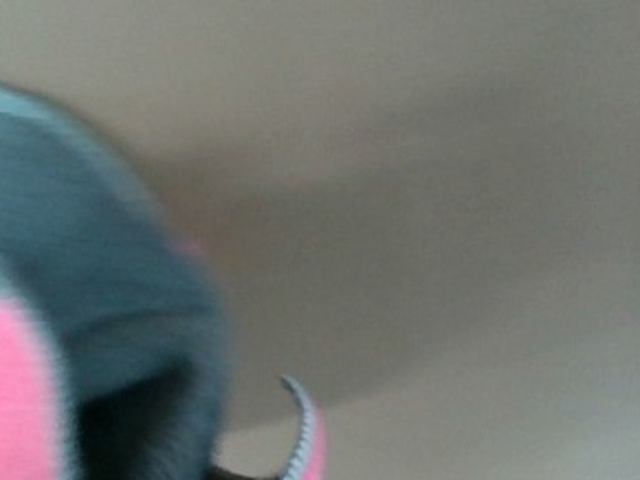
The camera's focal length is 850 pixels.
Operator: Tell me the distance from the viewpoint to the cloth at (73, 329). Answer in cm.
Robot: Approx. 24.1 cm.
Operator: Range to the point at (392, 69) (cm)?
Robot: Approx. 24.5 cm.
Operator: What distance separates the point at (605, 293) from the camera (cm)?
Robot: Approx. 30.2 cm.
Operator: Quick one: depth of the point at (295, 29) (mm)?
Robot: Approx. 233 mm.
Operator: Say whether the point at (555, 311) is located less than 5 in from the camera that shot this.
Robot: Nope.
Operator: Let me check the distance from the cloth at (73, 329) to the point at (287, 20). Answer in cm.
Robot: Approx. 10.5 cm.
